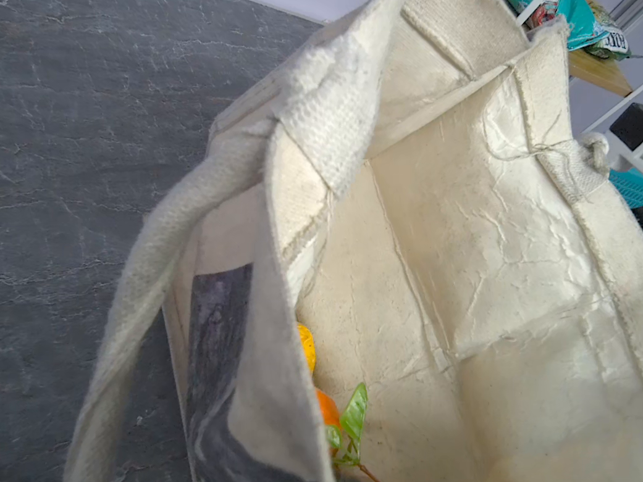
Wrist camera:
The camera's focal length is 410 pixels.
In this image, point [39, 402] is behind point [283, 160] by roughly 0.17 m.
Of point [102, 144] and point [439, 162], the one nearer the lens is point [439, 162].
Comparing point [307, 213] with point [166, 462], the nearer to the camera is point [307, 213].
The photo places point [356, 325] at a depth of 0.36 m.
